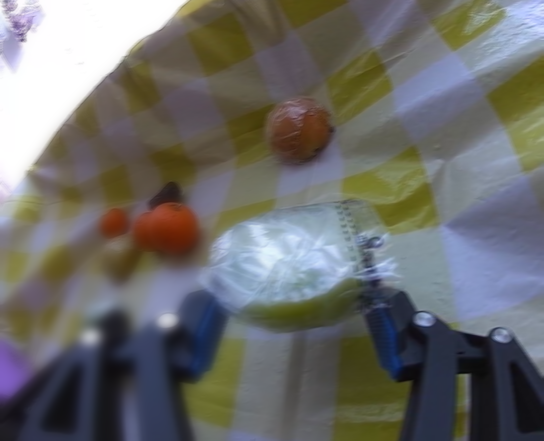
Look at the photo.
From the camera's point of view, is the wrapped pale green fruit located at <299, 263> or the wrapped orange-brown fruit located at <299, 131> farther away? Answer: wrapped orange-brown fruit
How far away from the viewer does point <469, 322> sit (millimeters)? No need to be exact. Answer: 94
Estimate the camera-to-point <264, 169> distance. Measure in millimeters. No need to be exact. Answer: 252
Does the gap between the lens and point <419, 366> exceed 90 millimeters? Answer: no
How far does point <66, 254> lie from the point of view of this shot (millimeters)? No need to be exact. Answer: 324
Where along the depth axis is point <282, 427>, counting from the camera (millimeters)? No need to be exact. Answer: 107
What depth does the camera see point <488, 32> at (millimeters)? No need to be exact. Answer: 105
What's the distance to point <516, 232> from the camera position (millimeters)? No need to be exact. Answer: 92
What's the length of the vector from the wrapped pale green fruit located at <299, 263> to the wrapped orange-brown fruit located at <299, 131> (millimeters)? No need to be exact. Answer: 149
